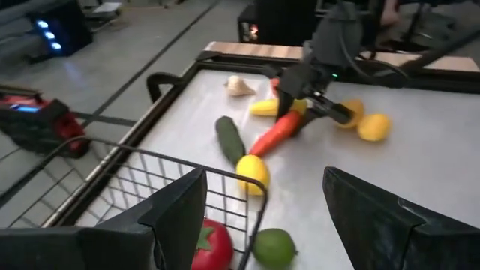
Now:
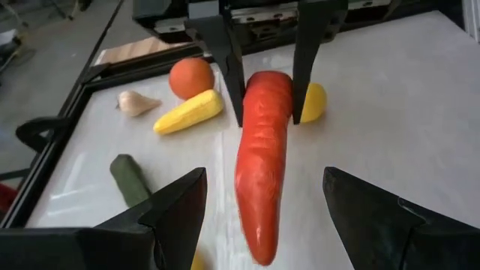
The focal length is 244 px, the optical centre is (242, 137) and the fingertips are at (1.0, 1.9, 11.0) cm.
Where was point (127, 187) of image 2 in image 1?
[226, 139]
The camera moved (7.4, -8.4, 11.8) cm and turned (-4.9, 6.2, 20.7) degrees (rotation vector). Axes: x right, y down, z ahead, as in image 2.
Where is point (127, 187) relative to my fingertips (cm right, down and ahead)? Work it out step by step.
Same point in image 1: (226, 139)
Lens distortion: small
Corrected for the turn = (226, 139) rotated by (4.9, -6.2, -20.7) degrees = (198, 129)
Parallax in x = 198 - 127 = 71 px
Pixels from centre = 198 - 242 = -44 px
Depth = (focal length * move right - pixels from centre * move ahead) / parallax = (244 * 7.4 - (-44) * 11.8) / 71 = (1805.6 - (-519.2)) / 71 = 2324.8 / 71 = 32.7 cm
Right of the camera = (x - centre x) * depth / focal length = (127 - 242) * 32.7 / 244 = -15.4 cm
Down from the camera = (y - centre y) * depth / focal length = (187 - 137) * 32.7 / 244 = 6.7 cm
Offset = (right, down, depth) - fingertips = (-15.4, 6.7, 32.7) - (1.0, 1.9, 11.0) = (-16.4, 4.8, 21.7) cm
Is that point where the fingertips would close? no
